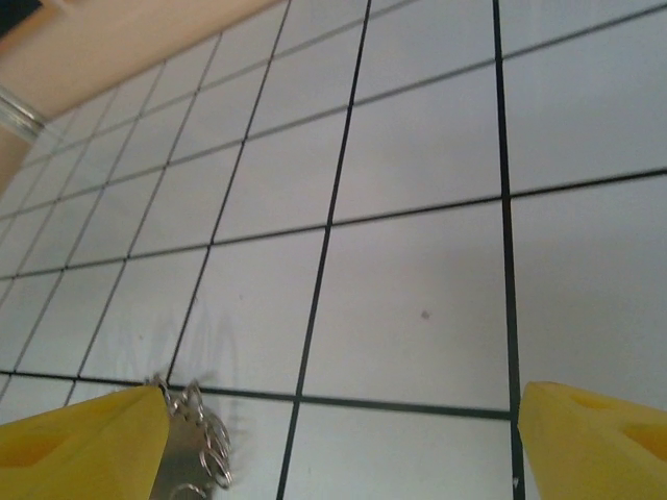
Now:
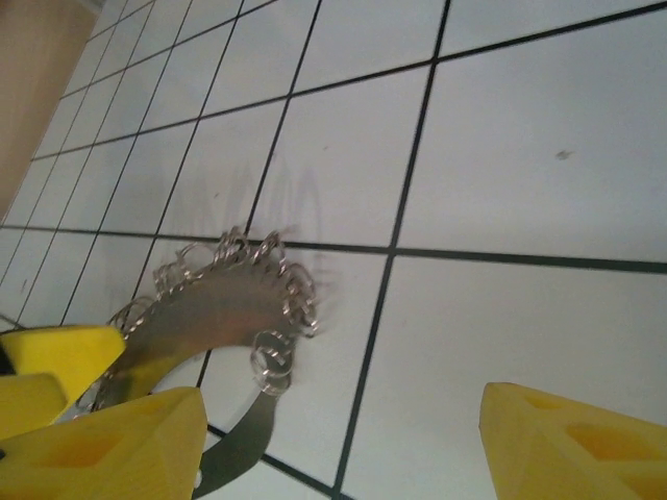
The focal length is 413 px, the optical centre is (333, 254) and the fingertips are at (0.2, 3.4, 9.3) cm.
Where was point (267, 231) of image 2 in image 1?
[187, 377]
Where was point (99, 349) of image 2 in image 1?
out of view
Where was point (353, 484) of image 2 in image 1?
out of view
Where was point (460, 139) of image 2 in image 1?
[350, 296]
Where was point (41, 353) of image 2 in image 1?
out of view
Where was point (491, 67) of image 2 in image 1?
[372, 235]
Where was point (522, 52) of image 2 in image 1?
[397, 226]
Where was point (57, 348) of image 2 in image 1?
out of view
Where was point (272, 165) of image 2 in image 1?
[194, 309]
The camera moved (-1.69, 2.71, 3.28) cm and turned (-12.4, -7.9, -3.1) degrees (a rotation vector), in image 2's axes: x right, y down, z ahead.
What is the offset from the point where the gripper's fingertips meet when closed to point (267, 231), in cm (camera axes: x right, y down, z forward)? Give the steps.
Same point in image 1: (187, 377)
Lens distortion: small
With the camera's turn undone = (187, 377) rotated by (12.4, 7.9, 3.1) degrees = (249, 275)
Shift in y = 275 - 231 = 44 px
Pixels from centre = 275 - 254 = 21 px
Depth = (focal length * move down - pixels from centre * move ahead) / shift = (413 * 2.71 - 21 * 3.28) / 44 = (1119.23 - 68.88) / 44 = 1050.35 / 44 = 23.9 cm
Right of the camera = (x - centre x) * depth / focal length = (267 - 333) * 23.9 / 413 = -3.8 cm
Down from the camera = (y - centre y) * depth / focal length = (231 - 254) * 23.9 / 413 = -1.3 cm
Offset = (right, down, depth) - fingertips = (-3.8, -1.3, 23.9) - (0.2, 3.4, 9.3) = (-4.0, -4.7, 14.6) cm
Would the fingertips close on that exact spot? no
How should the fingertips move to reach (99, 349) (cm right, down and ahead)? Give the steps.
Same point in image 1: out of view, so can't triangulate
Estimated depth: about 23.6 cm
Right of the camera = (x - centre x) * depth / focal length = (99 - 333) * 23.6 / 413 = -13.4 cm
Down from the camera = (y - centre y) * depth / focal length = (349 - 254) * 23.6 / 413 = 5.4 cm
Offset = (right, down, depth) - fingertips = (-13.4, 5.4, 23.6) - (0.2, 3.4, 9.3) = (-13.6, 2.0, 14.3) cm
Would the fingertips close on that exact spot? no
